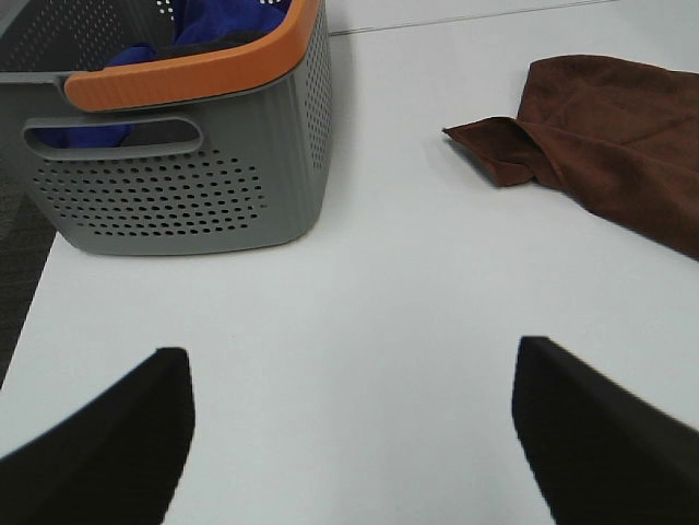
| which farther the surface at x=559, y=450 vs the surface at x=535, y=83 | surface at x=535, y=83 |
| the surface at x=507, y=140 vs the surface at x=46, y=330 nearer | surface at x=46, y=330 |
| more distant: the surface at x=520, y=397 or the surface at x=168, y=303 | surface at x=168, y=303 |
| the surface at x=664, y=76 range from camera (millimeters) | 569 |
